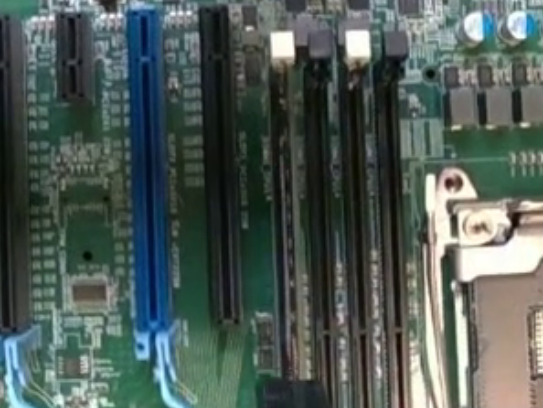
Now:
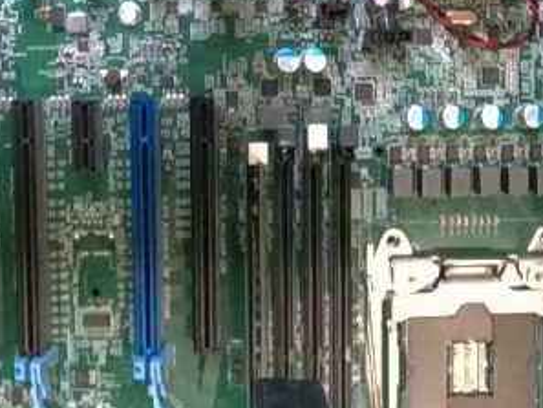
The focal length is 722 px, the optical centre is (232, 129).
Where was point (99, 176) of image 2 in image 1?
[91, 110]
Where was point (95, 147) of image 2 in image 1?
[85, 70]
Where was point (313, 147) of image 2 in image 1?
[352, 56]
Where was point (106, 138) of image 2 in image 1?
[99, 64]
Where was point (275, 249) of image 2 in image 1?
[308, 196]
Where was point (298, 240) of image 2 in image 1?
[337, 184]
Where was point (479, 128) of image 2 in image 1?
out of view
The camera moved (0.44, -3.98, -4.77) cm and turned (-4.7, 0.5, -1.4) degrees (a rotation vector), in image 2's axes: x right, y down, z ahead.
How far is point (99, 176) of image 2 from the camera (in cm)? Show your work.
Match in image 1: (91, 110)
Lens distortion: small
With the camera's turn undone = (91, 110) rotated by (4.7, -0.5, 1.4) degrees = (85, 47)
Parallax in y = 47 - 176 = -129 px
Pixels from centre = 47 - 129 = -82 px
Depth = (focal length · move down - pixels from centre · move ahead) / parallax = (722 · (-3.98) - (-82) · (-4.77)) / (-129) = (-2873.56 - 391.14) / (-129) = -3264.7 / (-129) = 25.3 cm
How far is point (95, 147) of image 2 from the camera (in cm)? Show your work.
Match in image 1: (85, 70)
Lens distortion: small
With the camera's turn undone = (85, 70) rotated by (4.7, -0.5, 1.4) degrees = (79, 6)
Parallax in y = 6 - 147 = -141 px
Pixels from centre = 6 - 129 = -123 px
Depth = (focal length · move down - pixels from centre · move ahead) / parallax = (722 · (-3.98) - (-123) · (-4.77)) / (-141) = (-2873.56 - 586.71) / (-141) = -3460.27 / (-141) = 24.5 cm
